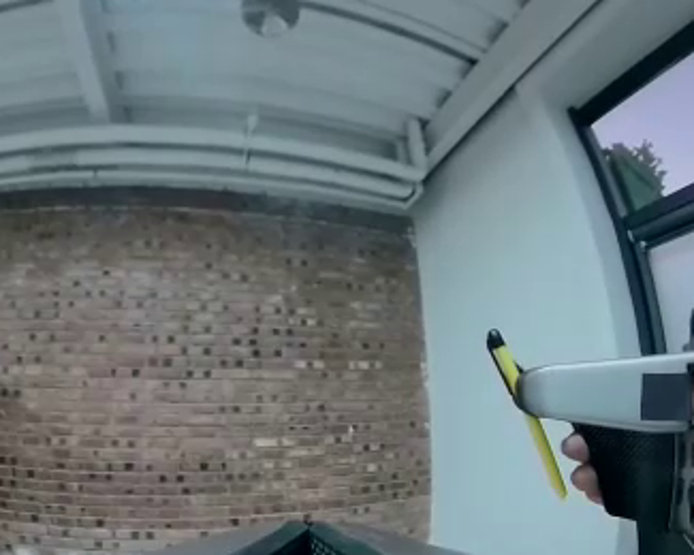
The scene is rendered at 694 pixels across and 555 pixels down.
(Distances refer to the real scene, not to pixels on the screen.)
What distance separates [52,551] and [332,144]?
9.023 feet

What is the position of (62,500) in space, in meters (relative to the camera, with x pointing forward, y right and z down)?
(0.915, -1.334, 0.970)

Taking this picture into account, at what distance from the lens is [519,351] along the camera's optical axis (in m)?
1.340

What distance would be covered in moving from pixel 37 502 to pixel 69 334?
869 mm

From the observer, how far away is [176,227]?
5.468 feet

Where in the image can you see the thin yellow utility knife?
(539, 436)

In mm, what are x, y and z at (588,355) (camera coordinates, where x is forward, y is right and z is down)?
(1037, 888, 234)

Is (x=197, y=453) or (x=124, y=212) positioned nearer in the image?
(x=197, y=453)

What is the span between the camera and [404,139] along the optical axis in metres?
2.064

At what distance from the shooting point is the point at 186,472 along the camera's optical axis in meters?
1.207

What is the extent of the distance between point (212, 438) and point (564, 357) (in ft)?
5.203

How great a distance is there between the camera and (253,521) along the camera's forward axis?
122.2cm

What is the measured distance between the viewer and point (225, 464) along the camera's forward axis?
1.291 m

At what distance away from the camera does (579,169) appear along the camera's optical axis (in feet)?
4.163

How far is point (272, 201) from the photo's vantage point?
6.402ft

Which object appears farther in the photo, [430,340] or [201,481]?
[430,340]

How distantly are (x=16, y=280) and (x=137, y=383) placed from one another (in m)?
0.910

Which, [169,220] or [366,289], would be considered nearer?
[169,220]
